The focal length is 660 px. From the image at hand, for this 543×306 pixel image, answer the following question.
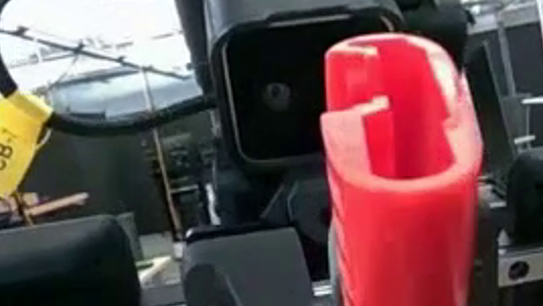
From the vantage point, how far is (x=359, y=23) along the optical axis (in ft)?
0.55

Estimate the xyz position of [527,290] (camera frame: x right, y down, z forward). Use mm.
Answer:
(78, 41, 189)

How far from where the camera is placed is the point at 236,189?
7.46 inches

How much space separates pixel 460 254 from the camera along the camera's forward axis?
6.7 cm

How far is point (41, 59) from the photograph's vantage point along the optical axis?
4827 millimetres

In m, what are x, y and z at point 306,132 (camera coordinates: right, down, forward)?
(0.010, -0.005, 0.182)

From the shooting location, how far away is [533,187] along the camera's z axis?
0.573 ft

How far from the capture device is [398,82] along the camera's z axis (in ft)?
0.26

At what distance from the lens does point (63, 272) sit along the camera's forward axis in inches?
6.55

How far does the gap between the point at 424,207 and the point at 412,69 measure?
0.02m

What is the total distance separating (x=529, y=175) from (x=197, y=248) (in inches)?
3.61

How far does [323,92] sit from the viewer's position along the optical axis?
0.18 metres

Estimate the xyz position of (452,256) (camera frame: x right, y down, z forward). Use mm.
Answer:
(19, 11, 67)

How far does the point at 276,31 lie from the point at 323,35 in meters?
0.01

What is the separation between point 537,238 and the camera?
0.18 metres
